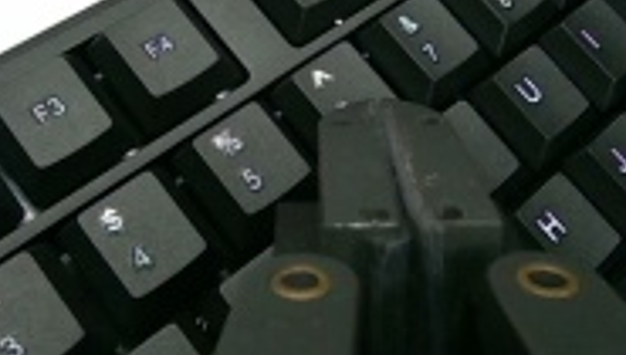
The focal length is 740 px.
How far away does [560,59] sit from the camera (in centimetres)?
13.0

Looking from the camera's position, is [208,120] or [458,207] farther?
[208,120]

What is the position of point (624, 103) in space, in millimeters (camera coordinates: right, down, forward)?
(56, -13, 131)

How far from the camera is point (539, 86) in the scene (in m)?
0.123

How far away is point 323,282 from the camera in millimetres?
70

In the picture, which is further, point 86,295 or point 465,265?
point 86,295

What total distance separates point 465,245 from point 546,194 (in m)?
0.046

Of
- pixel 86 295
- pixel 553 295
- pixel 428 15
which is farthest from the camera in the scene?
pixel 428 15

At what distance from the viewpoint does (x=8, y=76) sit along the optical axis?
0.348 feet

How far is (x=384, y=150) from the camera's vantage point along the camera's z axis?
0.293 ft

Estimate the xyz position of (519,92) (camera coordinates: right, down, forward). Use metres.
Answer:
(0.034, -0.014, 0.122)

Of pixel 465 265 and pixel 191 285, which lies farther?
pixel 191 285

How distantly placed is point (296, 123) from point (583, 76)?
2.14 inches

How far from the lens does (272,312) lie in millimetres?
67

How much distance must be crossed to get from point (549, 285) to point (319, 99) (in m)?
0.052

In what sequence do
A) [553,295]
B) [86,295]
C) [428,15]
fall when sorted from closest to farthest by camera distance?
[553,295]
[86,295]
[428,15]

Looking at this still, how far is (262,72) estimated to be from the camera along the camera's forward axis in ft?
0.381

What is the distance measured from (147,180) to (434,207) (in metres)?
0.044

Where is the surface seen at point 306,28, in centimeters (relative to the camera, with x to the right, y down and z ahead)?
(-0.1, -2.5, 12.0)

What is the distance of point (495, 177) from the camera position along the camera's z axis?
115mm

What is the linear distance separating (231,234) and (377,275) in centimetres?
3.4

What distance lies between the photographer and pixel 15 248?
0.327 ft
